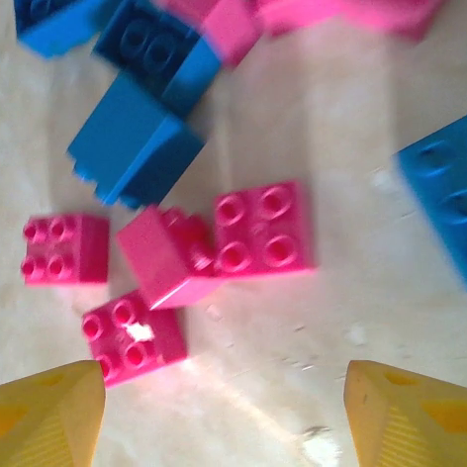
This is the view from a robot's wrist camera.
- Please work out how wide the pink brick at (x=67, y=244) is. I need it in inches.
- 1.4 in.
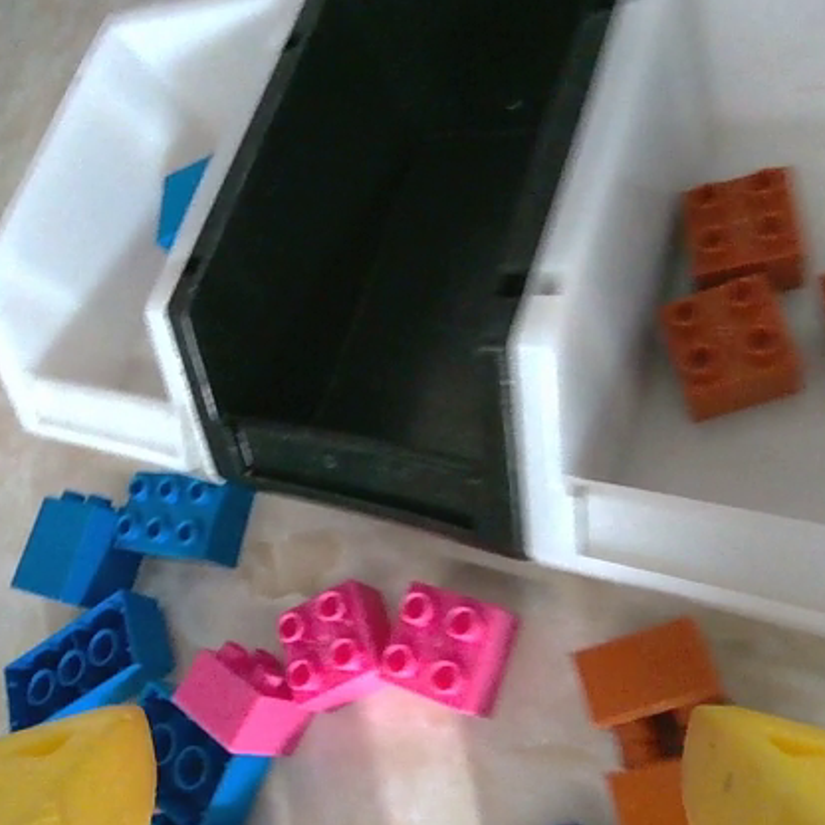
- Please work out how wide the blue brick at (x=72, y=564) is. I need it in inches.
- 1.7 in.
